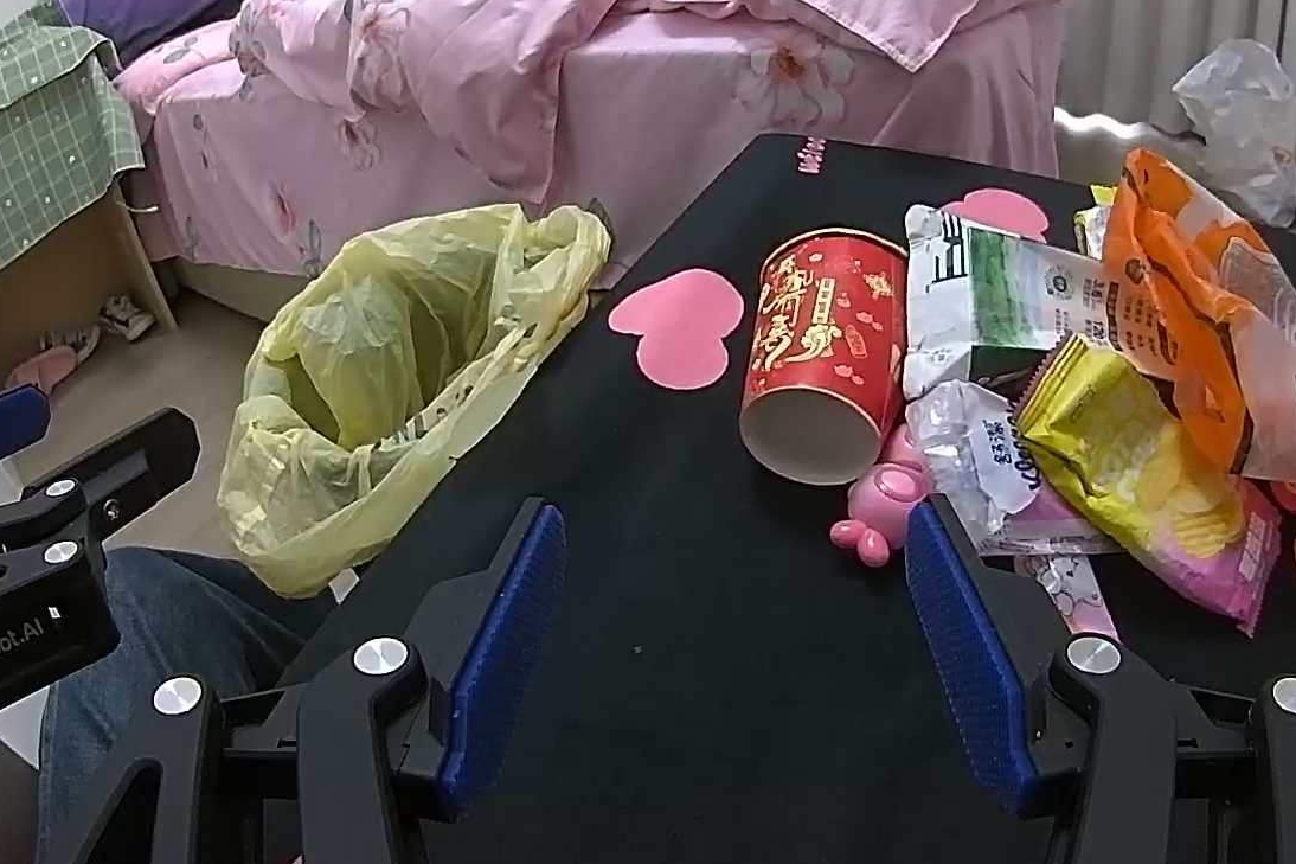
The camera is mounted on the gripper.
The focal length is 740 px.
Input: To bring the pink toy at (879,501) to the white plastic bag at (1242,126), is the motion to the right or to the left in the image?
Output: Right.
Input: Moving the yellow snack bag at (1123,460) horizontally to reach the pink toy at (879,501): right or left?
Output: Left.
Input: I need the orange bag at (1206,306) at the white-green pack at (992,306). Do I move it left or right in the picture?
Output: Left.
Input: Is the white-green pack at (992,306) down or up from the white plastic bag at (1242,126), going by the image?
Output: Down.
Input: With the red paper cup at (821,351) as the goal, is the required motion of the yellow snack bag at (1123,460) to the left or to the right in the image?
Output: Left.
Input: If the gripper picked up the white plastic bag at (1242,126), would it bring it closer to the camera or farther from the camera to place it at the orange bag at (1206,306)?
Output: Closer.
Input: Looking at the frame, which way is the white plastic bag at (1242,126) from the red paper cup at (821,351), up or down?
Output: Up.
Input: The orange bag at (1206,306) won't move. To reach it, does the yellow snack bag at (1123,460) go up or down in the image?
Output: Up.
